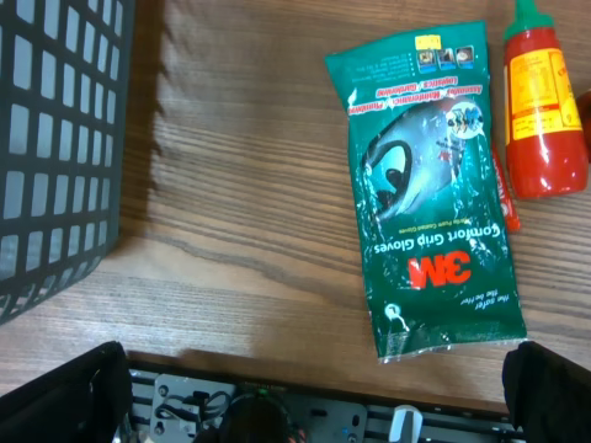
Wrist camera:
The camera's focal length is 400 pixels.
If I want a cropped picture showing the packet at (411, 79) without the bottle at (546, 142), should I cut from the left or right side?
A) left
B) right
B)
To centre the packet at (411, 79) in the next shot, should the wrist yaw right or left?
A) left
B) right
B)
